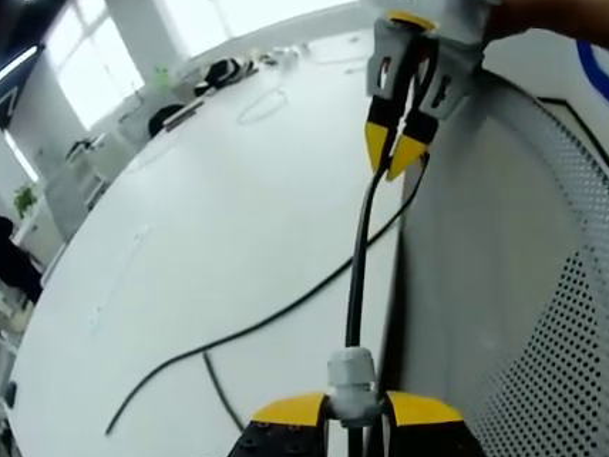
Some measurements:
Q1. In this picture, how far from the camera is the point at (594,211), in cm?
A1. Close to 9 cm.

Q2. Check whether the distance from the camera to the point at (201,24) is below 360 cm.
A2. yes

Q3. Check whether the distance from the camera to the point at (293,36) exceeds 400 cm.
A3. no

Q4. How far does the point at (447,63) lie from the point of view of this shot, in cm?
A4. Its depth is about 17 cm.

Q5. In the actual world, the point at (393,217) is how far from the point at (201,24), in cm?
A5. approx 269 cm

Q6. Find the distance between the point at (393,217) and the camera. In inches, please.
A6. Its depth is about 16 in.

